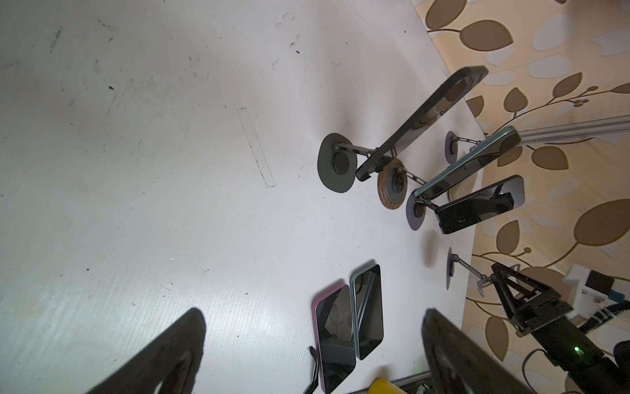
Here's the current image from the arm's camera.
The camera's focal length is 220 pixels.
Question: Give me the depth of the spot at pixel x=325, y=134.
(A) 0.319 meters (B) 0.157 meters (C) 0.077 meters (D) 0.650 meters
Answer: A

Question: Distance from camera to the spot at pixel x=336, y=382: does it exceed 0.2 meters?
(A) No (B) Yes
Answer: B

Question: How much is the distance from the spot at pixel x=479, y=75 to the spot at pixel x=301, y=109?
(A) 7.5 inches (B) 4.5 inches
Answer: A

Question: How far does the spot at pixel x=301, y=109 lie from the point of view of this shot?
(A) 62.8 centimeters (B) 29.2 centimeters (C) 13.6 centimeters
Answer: B

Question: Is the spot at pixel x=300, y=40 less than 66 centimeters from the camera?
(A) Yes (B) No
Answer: A

